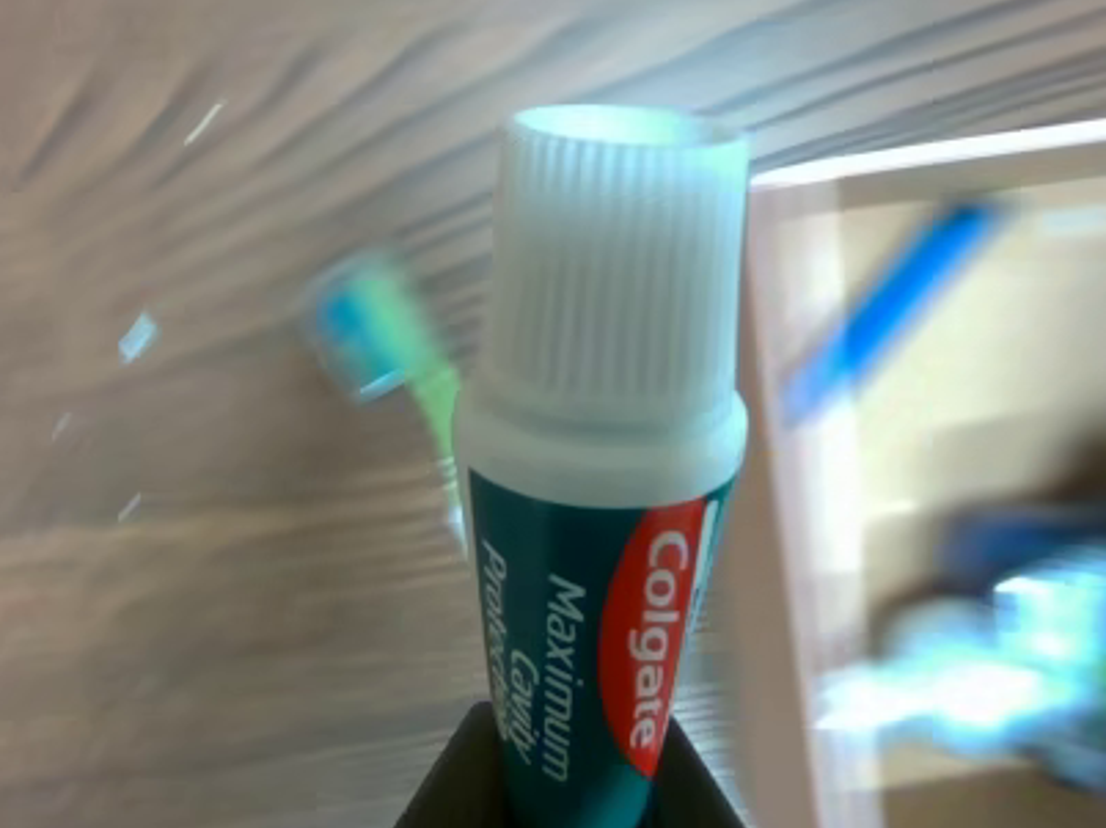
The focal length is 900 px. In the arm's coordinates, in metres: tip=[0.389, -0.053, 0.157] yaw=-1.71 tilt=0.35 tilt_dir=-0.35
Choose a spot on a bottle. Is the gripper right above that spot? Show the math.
Bottle: at (601, 411)
Where the gripper would land: (575, 743)
Gap right in the picture ≈ 0.000 m
Gap up in the picture ≈ 0.038 m
Picture right, in the arm's axes = (cos(yaw), sin(yaw)) = (cos(-1.71), sin(-1.71)) = (-0.139, -0.990)
Picture up, in the arm's axes = (-sin(yaw), cos(yaw)) = (0.990, -0.139)
Move = gap right · picture right + gap up · picture up = 0.000 · (-0.139, -0.990) + 0.038 · (0.990, -0.139) = (0.038, -0.005) m
Goal = tip + move = (0.389, -0.053) + (0.038, -0.005) = (0.427, -0.058) m
Length of the move = √(0.038² + (-0.005)²) = 0.038 m
Lined up (within 0.02 m)? 0.038 ≥ 0.02, so no
